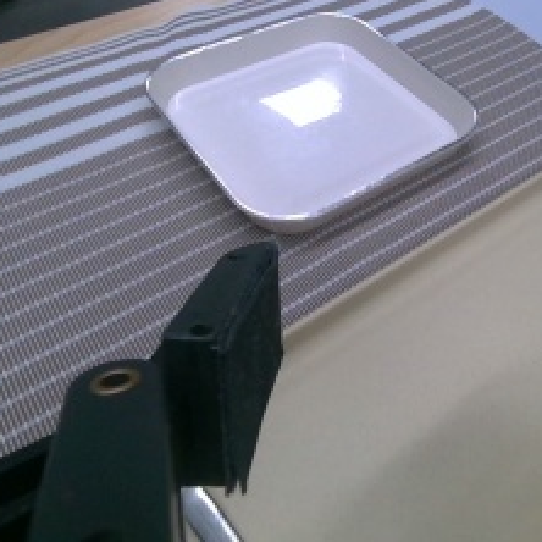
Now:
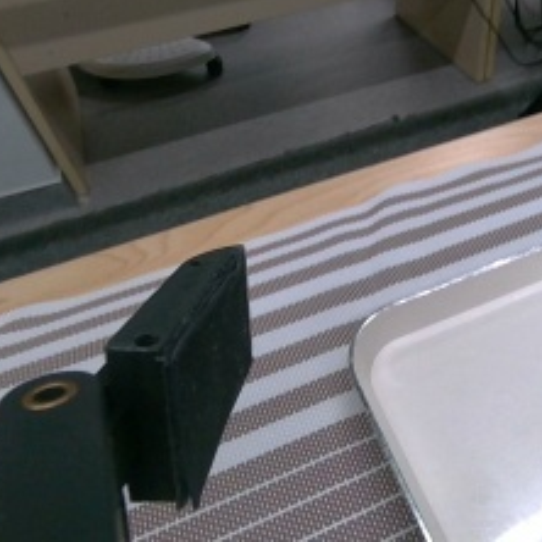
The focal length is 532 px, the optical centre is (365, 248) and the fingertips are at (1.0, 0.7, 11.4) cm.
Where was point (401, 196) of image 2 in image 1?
[193, 13]
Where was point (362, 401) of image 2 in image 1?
[167, 122]
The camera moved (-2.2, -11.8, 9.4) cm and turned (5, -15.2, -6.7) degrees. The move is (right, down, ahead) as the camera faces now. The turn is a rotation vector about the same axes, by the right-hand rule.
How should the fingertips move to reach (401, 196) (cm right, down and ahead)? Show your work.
Match in image 1: (193, 13)
Lens distortion: small
With the camera's turn undone = (193, 13) rotated by (-5, 15.2, 6.7) degrees = (366, 66)
Disparity in y = 66 - 196 = -130 px
Pixels from centre = 66 - 248 = -182 px
Depth = (focal length * move down - pixels from centre * move ahead) / disparity = (532 * (-11.8) - (-182) * 9.4) / (-130) = (-6277.6 - (-1710.8)) / (-130) = -4566.8 / (-130) = 35.1 cm
Right of the camera = (x - centre x) * depth / focal length = (401 - 365) * 35.1 / 532 = 2.4 cm
Down from the camera = (y - centre y) * depth / focal length = (196 - 248) * 35.1 / 532 = -3.4 cm
Offset = (right, down, depth) - fingertips = (2.4, -3.4, 35.1) - (1.0, 0.7, 11.4) = (1.4, -4.1, 23.7) cm
Between the fingers? no
